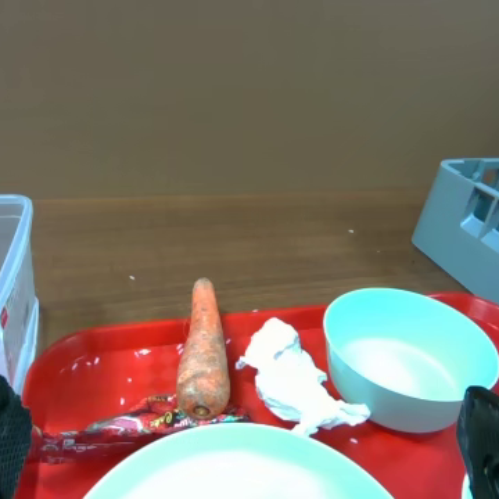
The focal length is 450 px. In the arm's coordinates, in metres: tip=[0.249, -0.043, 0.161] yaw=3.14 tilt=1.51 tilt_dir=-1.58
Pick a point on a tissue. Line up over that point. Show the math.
Tissue: at (293, 394)
Where the gripper would land: below the picture
Gap right in the picture ≈ 0.044 m
Gap up in the picture ≈ 0.139 m
Picture right, in the arm's axes = (cos(yaw), sin(yaw)) = (cos(3.14), sin(3.14)) = (-1.000, 0.002)
Picture up, in the arm's axes = (-sin(yaw), cos(yaw)) = (-0.002, -1.000)
Move = gap right × picture right + gap up × picture up = 0.044 × (-1.000, 0.002) + 0.139 × (-0.002, -1.000) = (-0.044, -0.139) m
Target = tip + move = (0.249, -0.043) + (-0.044, -0.139) = (0.205, -0.182) m
Distance to move = √((-0.044)² + (-0.139)²) = 0.146 m
Lined up before the move (within 0.02 m)? 0.146 ≥ 0.02, so no
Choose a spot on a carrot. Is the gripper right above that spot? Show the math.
Carrot: at (204, 380)
Where the gripper would land: below the picture
Gap right in the picture ≈ -0.013 m
Gap up in the picture ≈ 0.141 m
Picture right, in the arm's axes = (cos(yaw), sin(yaw)) = (cos(3.14), sin(3.14)) = (-1.000, 0.002)
Picture up, in the arm's axes = (-sin(yaw), cos(yaw)) = (-0.002, -1.000)
Move = gap right × picture right + gap up × picture up = -0.013 × (-1.000, 0.002) + 0.141 × (-0.002, -1.000) = (0.013, -0.141) m
Target = tip + move = (0.249, -0.043) + (0.013, -0.141) = (0.262, -0.184) m
Distance to move = √(0.013² + (-0.141)²) = 0.142 m
Lined up (within 0.02 m)? 0.142 ≥ 0.02, so no
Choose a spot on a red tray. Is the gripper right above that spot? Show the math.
Red tray: at (108, 366)
Where the gripper would land: below the picture
Gap right in the picture ≈ -0.086 m
Gap up in the picture ≈ 0.180 m
Picture right, in the arm's axes = (cos(yaw), sin(yaw)) = (cos(3.14), sin(3.14)) = (-1.000, 0.002)
Picture up, in the arm's axes = (-sin(yaw), cos(yaw)) = (-0.002, -1.000)
Move = gap right × picture right + gap up × picture up = -0.086 × (-1.000, 0.002) + 0.180 × (-0.002, -1.000) = (0.086, -0.180) m
Target = tip + move = (0.249, -0.043) + (0.086, -0.180) = (0.335, -0.223) m
Distance to move = √(0.086² + (-0.180)²) = 0.199 m
Lined up (within 0.02 m)? 0.199 ≥ 0.02, so no
